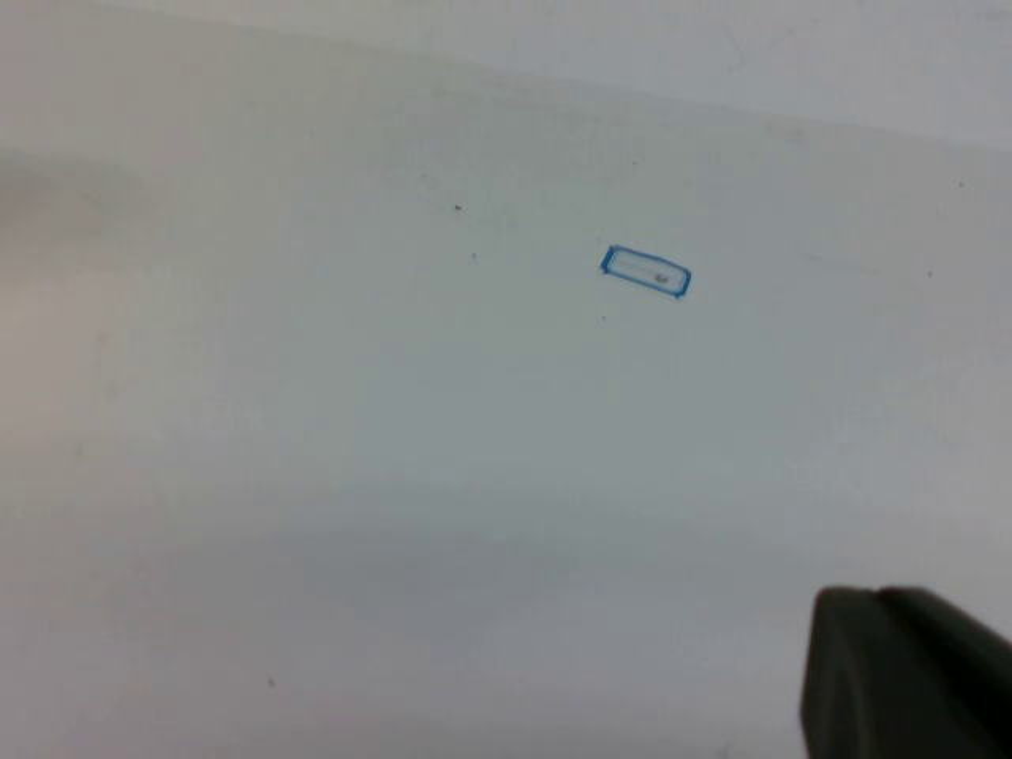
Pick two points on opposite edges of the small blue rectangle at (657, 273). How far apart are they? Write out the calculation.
Physical span ≈ 3.8 cm
Opposite edges: (605, 256), (688, 284)
Span in the image = √((688 − 605)² + (284 − 256)²) = 88 px
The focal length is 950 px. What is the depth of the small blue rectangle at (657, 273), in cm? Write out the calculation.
Distance from the camera = focal length × physical span / span in the image = 950 × 3.8 / 88 = 41.0 cm
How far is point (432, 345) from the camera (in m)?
0.354
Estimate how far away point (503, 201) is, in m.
0.433
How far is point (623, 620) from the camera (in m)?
0.286
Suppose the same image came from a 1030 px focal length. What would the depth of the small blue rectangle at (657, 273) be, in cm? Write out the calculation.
Distance from the camera = focal length × physical span / span in the image = 1030 × 3.8 / 88 = 44.5 cm
